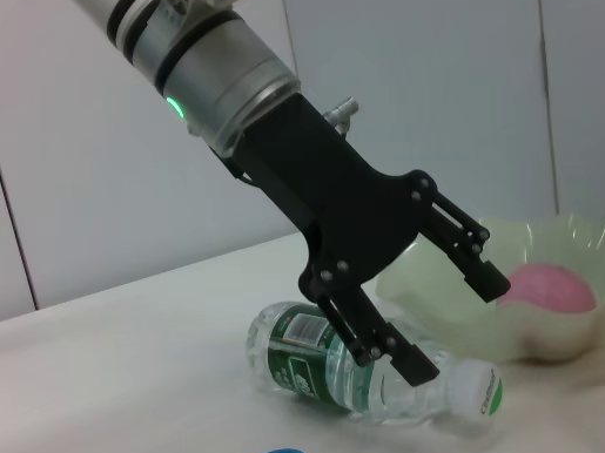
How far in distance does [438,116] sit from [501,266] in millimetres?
192

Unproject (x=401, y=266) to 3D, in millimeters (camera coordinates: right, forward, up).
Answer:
(80, 575, -33)

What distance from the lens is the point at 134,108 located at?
0.853m

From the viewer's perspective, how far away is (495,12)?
0.627m

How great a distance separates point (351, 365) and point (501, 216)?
330 mm

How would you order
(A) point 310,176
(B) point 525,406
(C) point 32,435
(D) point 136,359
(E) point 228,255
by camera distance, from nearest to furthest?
1. (A) point 310,176
2. (B) point 525,406
3. (C) point 32,435
4. (D) point 136,359
5. (E) point 228,255

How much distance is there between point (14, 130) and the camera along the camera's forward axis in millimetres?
803

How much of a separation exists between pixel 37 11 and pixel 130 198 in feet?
0.759

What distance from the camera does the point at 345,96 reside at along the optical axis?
855 mm

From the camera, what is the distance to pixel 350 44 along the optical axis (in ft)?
2.675

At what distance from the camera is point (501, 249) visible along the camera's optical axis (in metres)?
0.610

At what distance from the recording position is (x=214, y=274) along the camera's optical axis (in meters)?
0.831

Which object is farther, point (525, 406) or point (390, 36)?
point (390, 36)

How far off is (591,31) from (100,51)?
53.4 centimetres

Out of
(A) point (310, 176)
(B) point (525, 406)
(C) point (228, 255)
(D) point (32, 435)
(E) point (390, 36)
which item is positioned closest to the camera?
(A) point (310, 176)

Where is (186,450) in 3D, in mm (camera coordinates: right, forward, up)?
(-71, 444, -137)

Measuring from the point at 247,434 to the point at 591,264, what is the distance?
30.8 cm

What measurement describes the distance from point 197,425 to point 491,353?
0.199 metres

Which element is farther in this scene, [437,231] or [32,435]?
[32,435]

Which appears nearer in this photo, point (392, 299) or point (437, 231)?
point (437, 231)

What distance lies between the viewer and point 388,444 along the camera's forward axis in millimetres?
409

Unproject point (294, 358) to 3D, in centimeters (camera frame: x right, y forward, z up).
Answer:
(-0.5, 45.1, -8.4)

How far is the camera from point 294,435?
43.7cm
